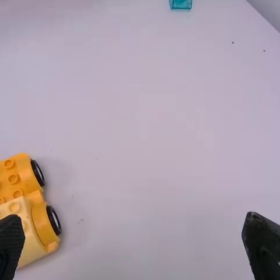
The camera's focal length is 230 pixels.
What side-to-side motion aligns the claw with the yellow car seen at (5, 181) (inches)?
Taken left-right from the claw, the yellow car seen at (5, 181) is located 4.4 inches to the left.

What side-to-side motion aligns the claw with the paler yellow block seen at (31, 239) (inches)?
Taken left-right from the claw, the paler yellow block seen at (31, 239) is located 3.0 inches to the left.

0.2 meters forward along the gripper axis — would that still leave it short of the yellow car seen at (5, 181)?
No

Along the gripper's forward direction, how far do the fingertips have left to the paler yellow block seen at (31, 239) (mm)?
Ignoring sideways offset, the paler yellow block seen at (31, 239) is ahead of the fingertips along the approach axis by 51 millimeters.

